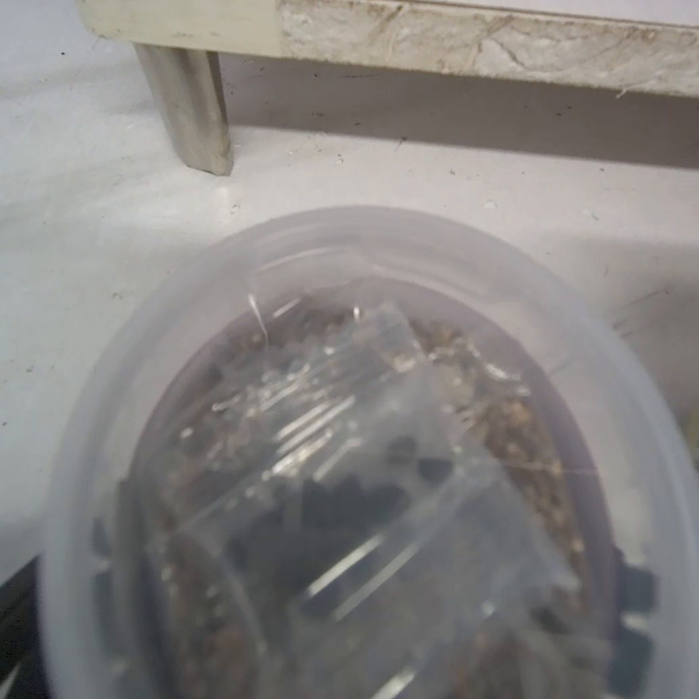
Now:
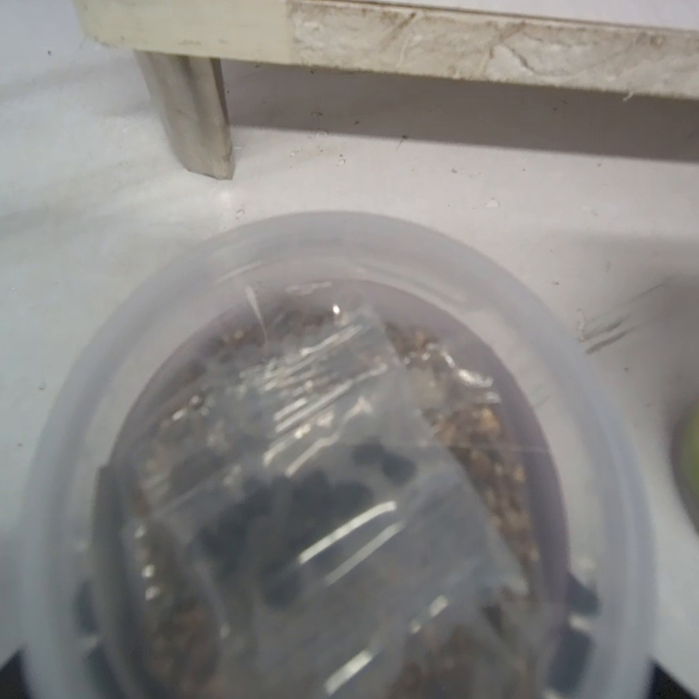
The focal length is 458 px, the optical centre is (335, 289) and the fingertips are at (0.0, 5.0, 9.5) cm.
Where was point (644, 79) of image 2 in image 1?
[637, 76]
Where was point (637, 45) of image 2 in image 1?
[628, 39]
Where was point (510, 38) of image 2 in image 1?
[498, 32]
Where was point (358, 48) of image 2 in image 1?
[346, 41]
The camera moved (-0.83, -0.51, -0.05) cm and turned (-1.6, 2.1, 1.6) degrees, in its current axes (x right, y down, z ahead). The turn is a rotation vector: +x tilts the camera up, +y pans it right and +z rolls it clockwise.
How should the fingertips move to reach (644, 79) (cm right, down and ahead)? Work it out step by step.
Same point in image 1: (637, 76)
Lens distortion: small
With the camera's turn undone = (637, 76) rotated by (1.6, -2.1, -1.6) degrees = (611, 57)
Shift in x = 611 - 644 = -33 px
Pixels from centre = 611 - 335 = 276 px
Depth = (focal length * move right - pixels from centre * move ahead) / shift = (458 * (-0.83) - 276 * (-0.05)) / (-33) = (-380.14 - (-13.8)) / (-33) = -366.34 / (-33) = 11.1 cm
Right of the camera: about 7.5 cm
Down from the camera: about -4.8 cm
Offset = (right, down, depth) - fingertips = (7.5, -4.8, 11.1) - (0.0, 5.0, 9.5) = (7.5, -9.8, 1.6) cm
Would the fingertips close on that exact spot? no
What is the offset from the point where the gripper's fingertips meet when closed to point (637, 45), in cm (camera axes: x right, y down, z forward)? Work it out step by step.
Same point in image 1: (628, 39)
Lens distortion: small
With the camera's turn undone = (628, 39) rotated by (1.6, -2.1, -1.6) degrees = (602, 20)
Shift in x = 602 - 637 = -35 px
Pixels from centre = 602 - 335 = 267 px
Depth = (focal length * move right - pixels from centre * move ahead) / shift = (458 * (-0.83) - 267 * (-0.05)) / (-35) = (-380.14 - (-13.35)) / (-35) = -366.79 / (-35) = 10.5 cm
Right of the camera: about 6.9 cm
Down from the camera: about -5.3 cm
Offset = (right, down, depth) - fingertips = (6.9, -5.3, 10.5) - (0.0, 5.0, 9.5) = (6.9, -10.3, 1.0) cm
Would the fingertips close on that exact spot? no
